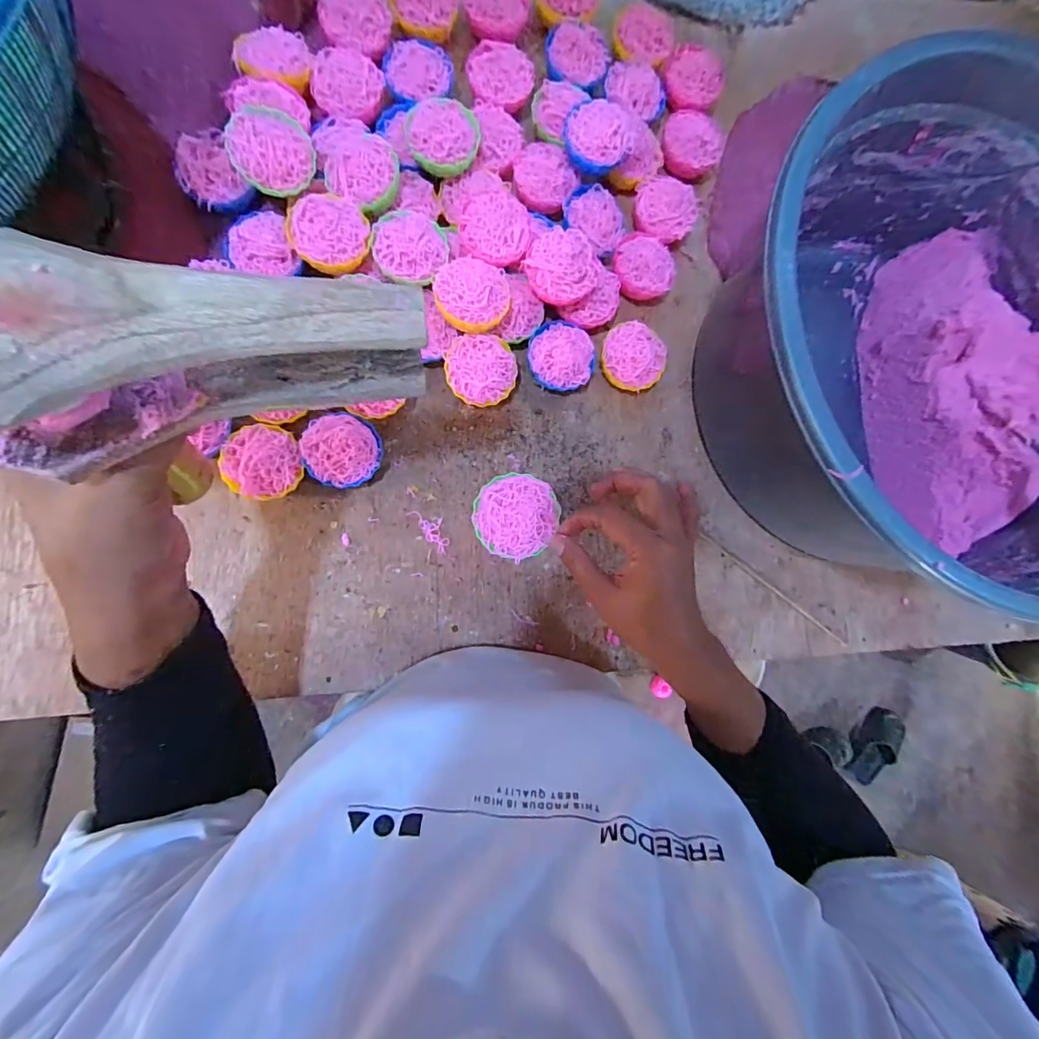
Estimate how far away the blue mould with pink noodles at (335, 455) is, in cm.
39.2
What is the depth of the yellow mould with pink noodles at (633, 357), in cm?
44.2
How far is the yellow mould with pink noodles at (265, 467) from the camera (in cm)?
38.6
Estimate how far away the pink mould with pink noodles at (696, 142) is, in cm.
46.1
